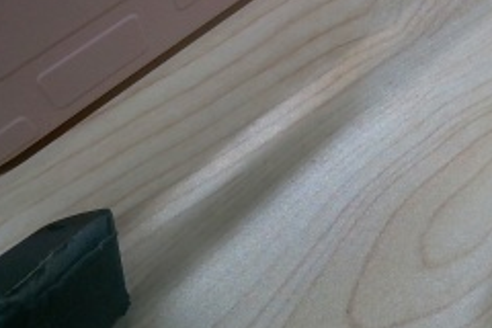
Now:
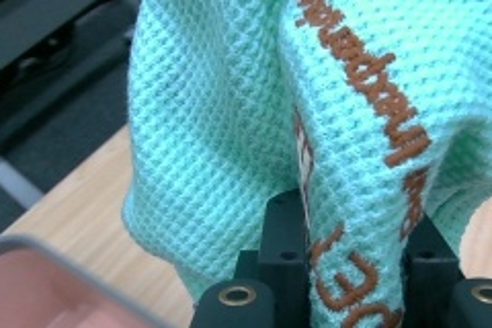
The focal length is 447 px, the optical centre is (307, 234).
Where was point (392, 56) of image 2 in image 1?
out of view
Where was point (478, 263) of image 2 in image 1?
out of view
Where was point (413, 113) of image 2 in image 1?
out of view
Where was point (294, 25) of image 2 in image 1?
out of view
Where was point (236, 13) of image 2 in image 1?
out of view
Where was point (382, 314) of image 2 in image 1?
out of view
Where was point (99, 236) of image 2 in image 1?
out of view
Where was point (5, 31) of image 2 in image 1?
out of view
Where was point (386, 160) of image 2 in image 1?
out of view
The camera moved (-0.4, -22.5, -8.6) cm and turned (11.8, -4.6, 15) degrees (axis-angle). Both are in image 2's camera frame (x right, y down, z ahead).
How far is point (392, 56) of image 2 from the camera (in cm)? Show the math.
In image 1: out of view, so can't triangulate
Depth by eye ≈ 7.5 cm
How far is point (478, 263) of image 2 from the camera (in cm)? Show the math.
In image 1: out of view, so can't triangulate
Depth by eye ≈ 31.2 cm
